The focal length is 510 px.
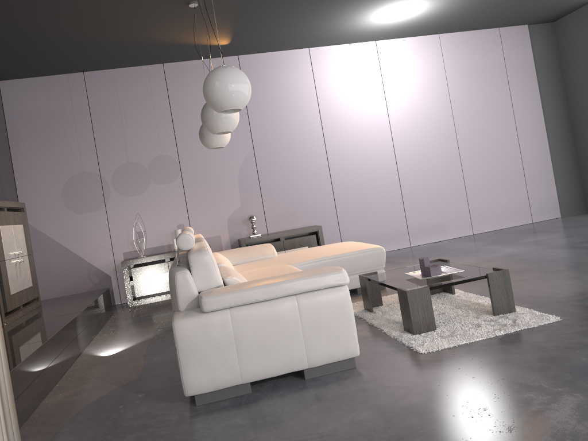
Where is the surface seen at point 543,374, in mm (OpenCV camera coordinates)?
(1097, 786, 2236)

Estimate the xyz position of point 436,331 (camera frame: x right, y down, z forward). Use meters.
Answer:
(0.86, 0.82, 3.07)

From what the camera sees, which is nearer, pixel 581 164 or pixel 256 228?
pixel 256 228

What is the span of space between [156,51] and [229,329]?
4565 mm

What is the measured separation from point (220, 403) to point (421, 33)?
6222 mm

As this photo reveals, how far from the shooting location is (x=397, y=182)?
7.27m

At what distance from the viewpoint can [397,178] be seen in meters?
7.27

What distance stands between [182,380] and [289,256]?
2.39 m

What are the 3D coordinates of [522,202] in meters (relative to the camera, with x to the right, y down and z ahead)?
(3.43, 0.11, 7.65)

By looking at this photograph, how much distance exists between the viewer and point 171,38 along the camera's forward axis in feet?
19.2

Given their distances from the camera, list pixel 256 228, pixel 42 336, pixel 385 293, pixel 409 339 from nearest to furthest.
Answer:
pixel 409 339
pixel 42 336
pixel 385 293
pixel 256 228

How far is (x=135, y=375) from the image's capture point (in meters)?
3.26

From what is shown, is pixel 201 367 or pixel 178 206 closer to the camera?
pixel 201 367

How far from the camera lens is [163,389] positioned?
289 centimetres

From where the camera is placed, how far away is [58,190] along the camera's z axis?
6.38 metres

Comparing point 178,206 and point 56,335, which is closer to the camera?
point 56,335

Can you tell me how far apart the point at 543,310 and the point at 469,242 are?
3.72 meters

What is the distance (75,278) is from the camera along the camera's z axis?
6375 millimetres

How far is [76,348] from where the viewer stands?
157 inches

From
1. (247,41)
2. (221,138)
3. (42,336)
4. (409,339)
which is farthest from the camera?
(247,41)

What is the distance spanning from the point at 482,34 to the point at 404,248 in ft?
11.3

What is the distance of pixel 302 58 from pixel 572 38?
13.5 feet

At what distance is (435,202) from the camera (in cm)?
737
